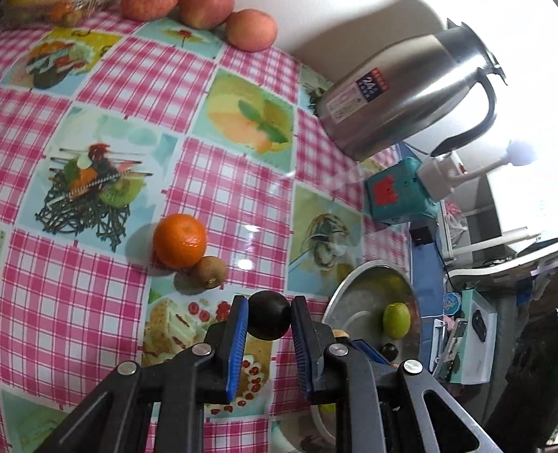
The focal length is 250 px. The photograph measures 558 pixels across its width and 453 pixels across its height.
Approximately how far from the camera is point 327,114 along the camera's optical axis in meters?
0.320

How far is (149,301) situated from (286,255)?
0.132m

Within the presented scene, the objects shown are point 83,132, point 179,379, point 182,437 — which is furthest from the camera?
point 83,132

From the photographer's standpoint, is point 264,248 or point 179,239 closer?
point 179,239

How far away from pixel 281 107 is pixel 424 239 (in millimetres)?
328

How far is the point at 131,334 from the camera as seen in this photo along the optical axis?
5.59 inches

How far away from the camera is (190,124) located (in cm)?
21.1

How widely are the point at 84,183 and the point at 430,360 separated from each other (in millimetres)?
595

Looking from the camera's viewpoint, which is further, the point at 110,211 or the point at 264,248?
the point at 264,248

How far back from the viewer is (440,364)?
1.149ft

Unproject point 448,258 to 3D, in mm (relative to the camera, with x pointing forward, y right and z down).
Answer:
(540, 449, 77)

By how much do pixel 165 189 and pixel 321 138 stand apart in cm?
22.1

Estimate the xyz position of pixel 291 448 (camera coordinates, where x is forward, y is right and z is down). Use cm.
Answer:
(17.6, 1.6, 22.5)

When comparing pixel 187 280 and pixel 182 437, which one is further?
pixel 187 280

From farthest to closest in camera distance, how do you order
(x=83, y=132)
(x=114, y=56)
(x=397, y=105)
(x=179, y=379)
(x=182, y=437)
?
(x=397, y=105) → (x=114, y=56) → (x=83, y=132) → (x=179, y=379) → (x=182, y=437)

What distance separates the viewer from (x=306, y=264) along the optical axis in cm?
24.9

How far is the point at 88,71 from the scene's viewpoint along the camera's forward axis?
0.154 meters

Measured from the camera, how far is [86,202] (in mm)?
145

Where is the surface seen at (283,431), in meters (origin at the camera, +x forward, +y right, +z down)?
(0.182, 0.007, 0.200)

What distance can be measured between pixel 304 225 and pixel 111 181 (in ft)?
0.622

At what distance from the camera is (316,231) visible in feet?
0.880

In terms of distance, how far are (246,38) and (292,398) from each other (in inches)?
16.86

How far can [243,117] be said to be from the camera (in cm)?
24.8
